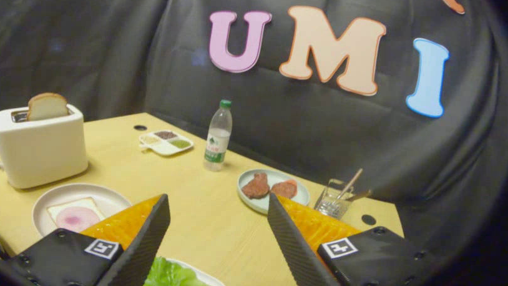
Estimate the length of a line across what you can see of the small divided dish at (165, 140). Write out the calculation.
True span ≈ 18.1 cm
Opposite edges: (140, 143), (193, 143)
Apparent span = 193 - 140 = 53 px
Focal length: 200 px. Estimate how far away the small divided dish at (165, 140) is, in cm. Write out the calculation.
Depth = focal length * true span / apparent span = 200 * 18.1 / 53 = 68.3 cm
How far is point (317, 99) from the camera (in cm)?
65.6
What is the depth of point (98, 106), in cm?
90.7
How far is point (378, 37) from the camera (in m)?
0.501
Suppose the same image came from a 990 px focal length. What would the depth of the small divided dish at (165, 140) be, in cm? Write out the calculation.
Depth = focal length * true span / apparent span = 990 * 18.1 / 53 = 338.1 cm
